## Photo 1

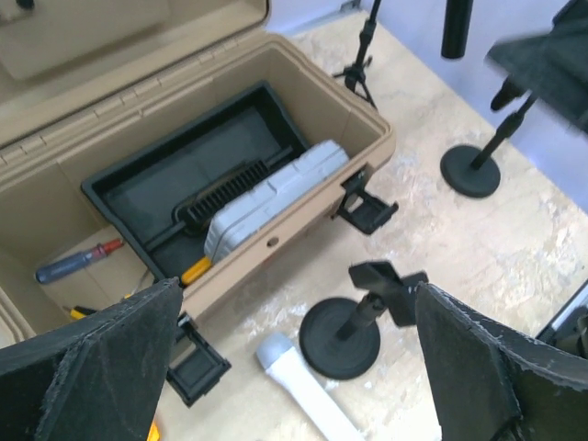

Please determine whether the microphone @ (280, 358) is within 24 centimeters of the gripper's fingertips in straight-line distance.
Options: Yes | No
No
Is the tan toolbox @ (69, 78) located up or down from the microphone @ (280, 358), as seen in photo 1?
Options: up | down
up
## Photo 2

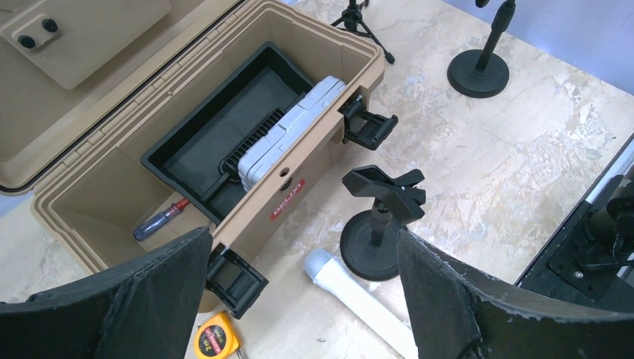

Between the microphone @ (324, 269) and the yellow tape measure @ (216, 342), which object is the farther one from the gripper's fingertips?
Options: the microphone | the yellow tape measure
the yellow tape measure
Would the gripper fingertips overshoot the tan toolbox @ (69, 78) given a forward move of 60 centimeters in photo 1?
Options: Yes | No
Yes
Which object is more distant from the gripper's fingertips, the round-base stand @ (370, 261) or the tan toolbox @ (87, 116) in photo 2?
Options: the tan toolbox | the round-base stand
the tan toolbox
